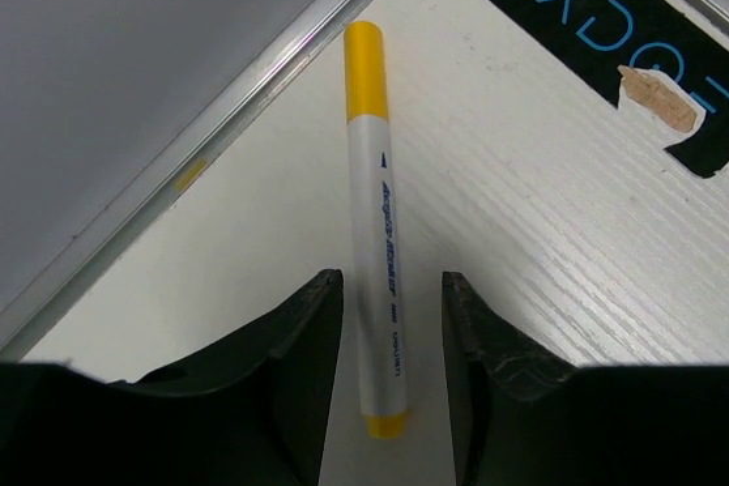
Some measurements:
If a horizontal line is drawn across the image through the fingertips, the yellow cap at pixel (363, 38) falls above it.
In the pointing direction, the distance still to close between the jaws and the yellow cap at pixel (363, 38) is 2.6 in.
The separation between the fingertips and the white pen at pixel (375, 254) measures 0.4 in.
